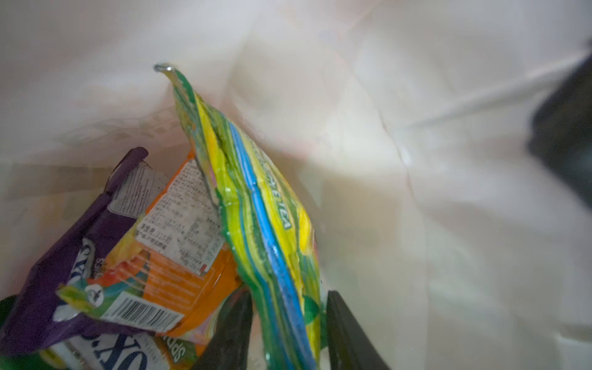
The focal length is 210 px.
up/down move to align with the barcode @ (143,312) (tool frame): down: 2cm
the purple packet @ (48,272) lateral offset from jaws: left: 13cm
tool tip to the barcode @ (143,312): 8cm
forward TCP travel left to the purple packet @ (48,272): 2cm
